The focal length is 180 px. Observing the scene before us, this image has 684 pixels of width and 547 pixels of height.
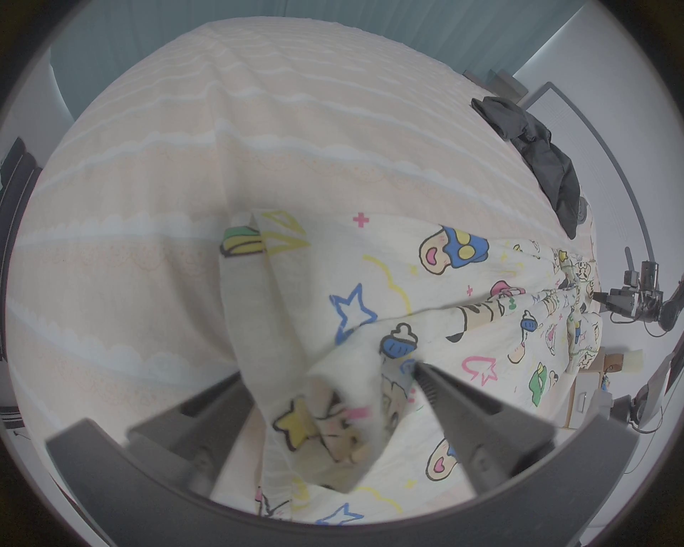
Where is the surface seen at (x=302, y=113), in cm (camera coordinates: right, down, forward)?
(-3.3, -13.6, 12.4)

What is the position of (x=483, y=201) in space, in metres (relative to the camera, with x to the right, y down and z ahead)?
(0.157, -0.079, 0.163)

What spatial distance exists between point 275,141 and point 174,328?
5.14 inches

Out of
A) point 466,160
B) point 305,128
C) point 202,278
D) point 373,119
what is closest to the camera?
point 202,278

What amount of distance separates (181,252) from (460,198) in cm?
21.6

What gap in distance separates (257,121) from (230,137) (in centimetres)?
2.8

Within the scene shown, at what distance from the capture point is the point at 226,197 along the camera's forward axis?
0.089 meters

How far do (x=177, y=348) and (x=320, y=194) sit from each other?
11.2 centimetres

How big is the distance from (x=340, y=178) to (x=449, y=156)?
0.151 meters

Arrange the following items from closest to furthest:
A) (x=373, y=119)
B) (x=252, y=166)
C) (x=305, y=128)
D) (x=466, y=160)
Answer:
(x=252, y=166)
(x=305, y=128)
(x=373, y=119)
(x=466, y=160)

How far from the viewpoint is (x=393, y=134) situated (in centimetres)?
14.7

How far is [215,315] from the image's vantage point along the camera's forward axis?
0.242 feet

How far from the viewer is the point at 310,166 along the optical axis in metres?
0.110

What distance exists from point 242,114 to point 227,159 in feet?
0.185

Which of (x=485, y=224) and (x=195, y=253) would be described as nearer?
(x=195, y=253)

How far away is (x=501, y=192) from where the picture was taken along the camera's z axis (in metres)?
0.189

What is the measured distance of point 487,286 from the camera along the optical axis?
11.1 cm

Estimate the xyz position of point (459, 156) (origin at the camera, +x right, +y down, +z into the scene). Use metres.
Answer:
(0.144, -0.143, 0.177)

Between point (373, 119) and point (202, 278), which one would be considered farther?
point (373, 119)

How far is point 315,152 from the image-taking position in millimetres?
114

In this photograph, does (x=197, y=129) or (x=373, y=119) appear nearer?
(x=197, y=129)

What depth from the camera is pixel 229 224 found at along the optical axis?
8.6 cm

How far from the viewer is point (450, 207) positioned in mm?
139
